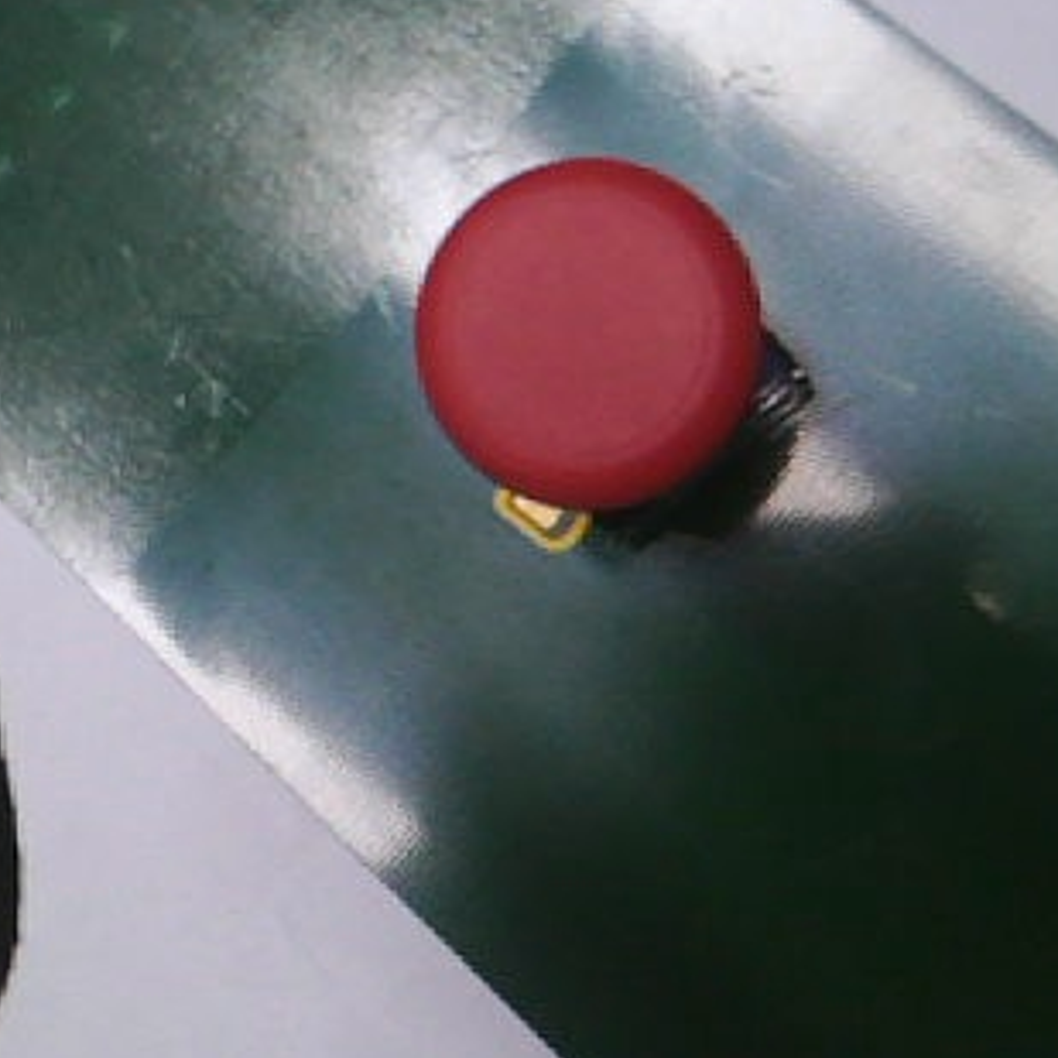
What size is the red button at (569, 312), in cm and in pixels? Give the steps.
Physical size: about 3.4 cm
Opposite edges: (469, 212), (713, 456)
Size in pixels = sqrt((713 - 469)^2 + (456 - 212)^2) = 345 px
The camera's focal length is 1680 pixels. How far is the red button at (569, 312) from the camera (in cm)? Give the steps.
Distance from the camera = focal length * physical size / size in pixels = 1680 * 3.4 / 345 = 16.6 cm
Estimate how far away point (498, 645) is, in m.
0.248
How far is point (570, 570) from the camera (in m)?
0.248
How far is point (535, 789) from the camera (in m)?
0.244
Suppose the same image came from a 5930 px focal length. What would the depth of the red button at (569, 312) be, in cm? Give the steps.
Distance from the camera = focal length * physical size / size in pixels = 5930 * 3.4 / 345 = 58.4 cm
